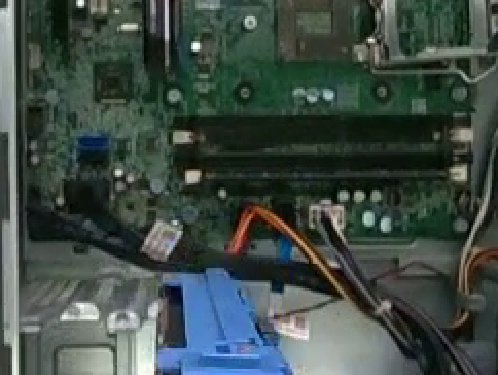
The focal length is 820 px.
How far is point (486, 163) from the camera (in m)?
0.45
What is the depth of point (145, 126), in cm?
44.4
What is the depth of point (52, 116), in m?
0.44
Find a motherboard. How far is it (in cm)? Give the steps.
Pixel: (260, 19)
Edges: (27, 20), (490, 20)
Span in pixels = 490 - 27 = 463 px
Actual span ≈ 24.5 cm
Depth = focal length * actual span / span in pixels = 820 * 24.5 / 463 = 43.4 cm
